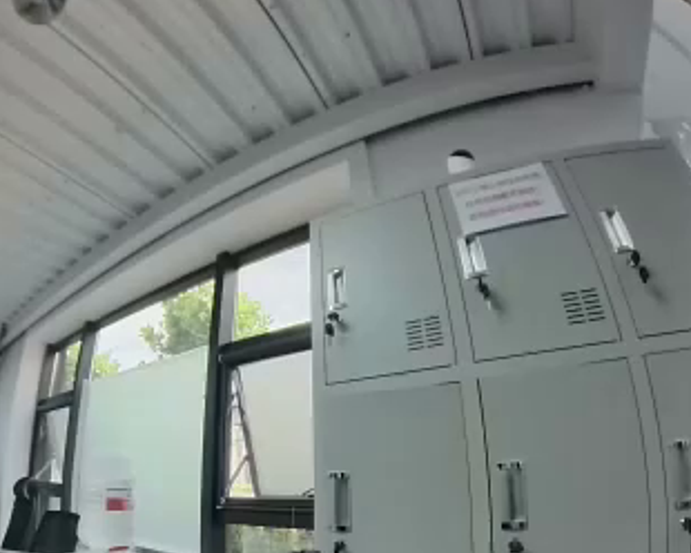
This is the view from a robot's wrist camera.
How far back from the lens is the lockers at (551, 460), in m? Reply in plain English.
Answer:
Looking through the camera, the lockers at (551, 460) is about 0.44 meters away.
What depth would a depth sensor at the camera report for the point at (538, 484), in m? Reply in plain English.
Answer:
The distance from the camera to the point at (538, 484) is 0.42 meters.
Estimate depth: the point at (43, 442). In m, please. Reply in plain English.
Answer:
The depth of the point at (43, 442) is 2.21 meters.
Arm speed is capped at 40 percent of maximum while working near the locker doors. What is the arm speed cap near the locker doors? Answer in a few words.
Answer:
40 percent of maximum
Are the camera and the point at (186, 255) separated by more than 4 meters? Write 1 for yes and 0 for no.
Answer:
0
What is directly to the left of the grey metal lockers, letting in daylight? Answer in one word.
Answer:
Window
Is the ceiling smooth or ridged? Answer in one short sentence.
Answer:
The ceiling is ridged.
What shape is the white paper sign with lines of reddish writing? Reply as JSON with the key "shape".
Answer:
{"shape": "rectangle"}
